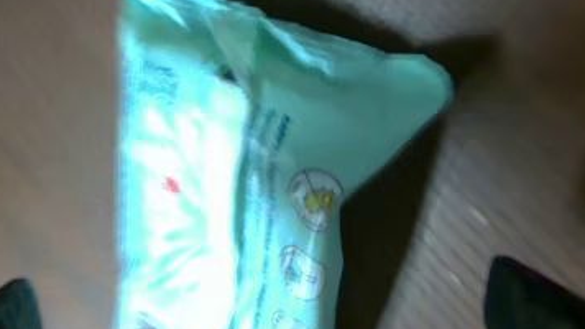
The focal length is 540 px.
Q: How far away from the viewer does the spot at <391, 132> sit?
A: About 11.2 cm.
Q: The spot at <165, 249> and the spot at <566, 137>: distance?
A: About 9.8 cm.
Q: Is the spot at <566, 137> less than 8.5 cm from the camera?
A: No.
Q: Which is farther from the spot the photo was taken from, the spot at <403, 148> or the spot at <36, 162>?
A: The spot at <36, 162>.
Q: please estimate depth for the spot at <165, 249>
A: About 14.3 cm.
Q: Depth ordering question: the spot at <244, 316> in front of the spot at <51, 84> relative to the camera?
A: Yes.
